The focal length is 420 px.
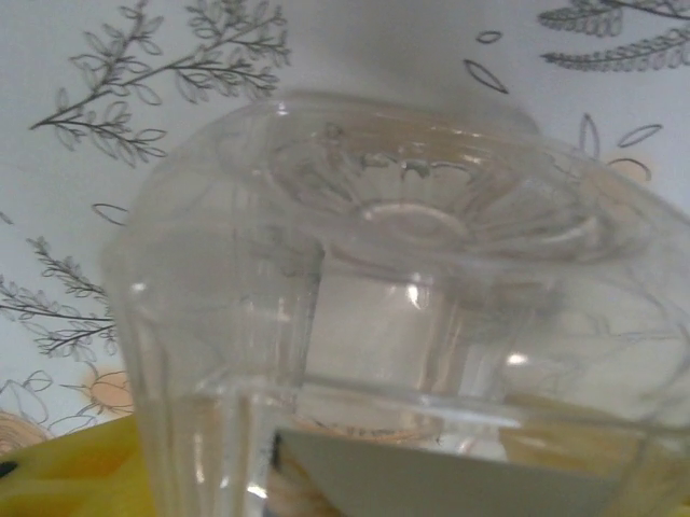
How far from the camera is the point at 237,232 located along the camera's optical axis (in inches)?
3.54

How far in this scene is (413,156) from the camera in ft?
0.261

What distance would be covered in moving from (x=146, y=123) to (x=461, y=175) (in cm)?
6.2

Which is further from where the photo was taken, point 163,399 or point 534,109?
point 163,399

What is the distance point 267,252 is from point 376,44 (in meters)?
0.046

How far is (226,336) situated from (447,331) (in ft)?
0.175

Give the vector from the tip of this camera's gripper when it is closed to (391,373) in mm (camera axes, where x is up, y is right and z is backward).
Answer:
(6, 9, -12)

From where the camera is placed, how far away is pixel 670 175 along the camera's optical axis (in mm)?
77

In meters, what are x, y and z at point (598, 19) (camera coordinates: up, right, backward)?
(0.039, 0.040, -0.067)

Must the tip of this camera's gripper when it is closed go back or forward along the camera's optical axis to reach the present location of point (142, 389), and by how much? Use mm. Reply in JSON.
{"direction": "forward", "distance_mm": 22}

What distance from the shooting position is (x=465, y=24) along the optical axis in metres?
0.069

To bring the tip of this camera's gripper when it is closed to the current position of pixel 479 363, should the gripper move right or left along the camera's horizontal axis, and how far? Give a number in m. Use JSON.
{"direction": "right", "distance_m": 0.030}

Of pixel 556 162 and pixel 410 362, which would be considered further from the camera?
pixel 410 362

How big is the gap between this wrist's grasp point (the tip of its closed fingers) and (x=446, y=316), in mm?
30

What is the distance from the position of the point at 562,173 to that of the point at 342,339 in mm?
60

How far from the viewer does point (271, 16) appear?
0.071 m

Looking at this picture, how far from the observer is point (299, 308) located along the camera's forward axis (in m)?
0.098

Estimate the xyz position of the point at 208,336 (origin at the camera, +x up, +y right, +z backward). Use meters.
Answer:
(-0.019, -0.035, -0.104)

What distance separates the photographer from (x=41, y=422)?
13.0 centimetres

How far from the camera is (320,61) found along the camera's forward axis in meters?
0.074

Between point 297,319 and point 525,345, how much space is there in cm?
5.4

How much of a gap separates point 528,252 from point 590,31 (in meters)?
0.040

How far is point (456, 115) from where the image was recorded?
7.6 centimetres

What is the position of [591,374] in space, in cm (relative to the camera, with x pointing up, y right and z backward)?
(-2.8, 5.8, -10.0)
